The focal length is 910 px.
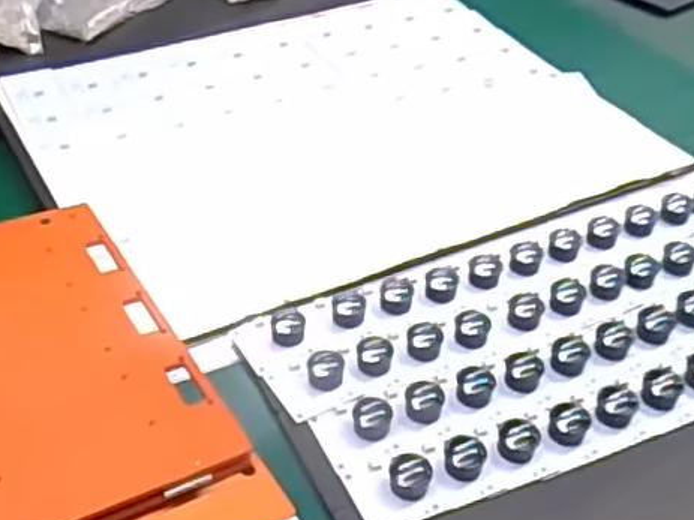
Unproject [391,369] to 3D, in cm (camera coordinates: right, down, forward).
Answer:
(2.7, 6.7, 55.5)

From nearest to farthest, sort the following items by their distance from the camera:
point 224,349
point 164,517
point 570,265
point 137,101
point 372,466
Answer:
point 164,517
point 372,466
point 224,349
point 570,265
point 137,101

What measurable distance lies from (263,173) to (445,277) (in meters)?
0.192

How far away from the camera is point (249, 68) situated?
829 mm

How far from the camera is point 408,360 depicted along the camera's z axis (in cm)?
56.2

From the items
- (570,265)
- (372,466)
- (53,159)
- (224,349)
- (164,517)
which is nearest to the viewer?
(164,517)

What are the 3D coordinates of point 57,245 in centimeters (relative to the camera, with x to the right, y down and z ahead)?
(-18.0, -0.9, 55.4)

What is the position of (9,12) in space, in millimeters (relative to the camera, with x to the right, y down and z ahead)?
(-317, -233, 840)

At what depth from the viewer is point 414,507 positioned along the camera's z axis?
1.572 ft

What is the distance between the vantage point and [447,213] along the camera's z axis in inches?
26.85

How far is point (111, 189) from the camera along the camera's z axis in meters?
0.686

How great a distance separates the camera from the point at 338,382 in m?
0.541

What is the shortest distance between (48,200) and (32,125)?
0.097 m

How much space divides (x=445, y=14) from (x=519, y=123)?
199 millimetres

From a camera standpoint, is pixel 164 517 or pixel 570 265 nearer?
pixel 164 517

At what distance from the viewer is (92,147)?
0.724m

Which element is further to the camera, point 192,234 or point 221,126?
point 221,126

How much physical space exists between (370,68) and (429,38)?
85mm

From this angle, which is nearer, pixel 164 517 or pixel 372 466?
pixel 164 517

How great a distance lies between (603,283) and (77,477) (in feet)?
1.193

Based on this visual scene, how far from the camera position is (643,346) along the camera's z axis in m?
0.581

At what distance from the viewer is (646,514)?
486 mm

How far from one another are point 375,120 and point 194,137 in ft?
0.508
